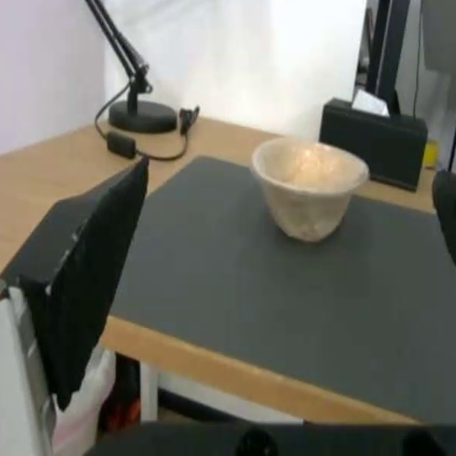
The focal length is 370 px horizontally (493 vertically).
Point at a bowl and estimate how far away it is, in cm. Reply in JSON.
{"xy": [303, 168], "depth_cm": 56.6}
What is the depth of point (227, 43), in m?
0.924
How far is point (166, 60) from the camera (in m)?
0.971
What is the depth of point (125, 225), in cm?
11.2
